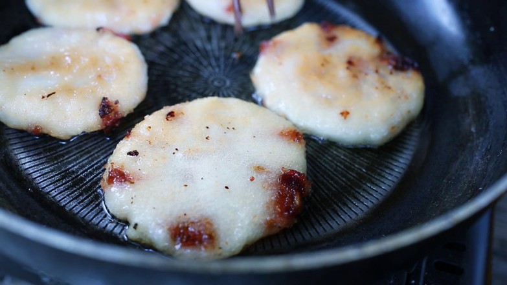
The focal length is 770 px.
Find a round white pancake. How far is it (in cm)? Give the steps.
Location: (206, 177)
Edge pixels: (105, 194), (305, 163)
Span in pixels = √((305 − 105)² + (194 − 163)²) = 202 px
True span ≈ 8.3 cm
Depth = focal length × true span / span in pixels = 770 × 8.3 / 202 = 31.6 cm
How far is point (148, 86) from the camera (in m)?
0.367
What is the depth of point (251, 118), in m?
0.344
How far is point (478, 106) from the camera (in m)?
0.366
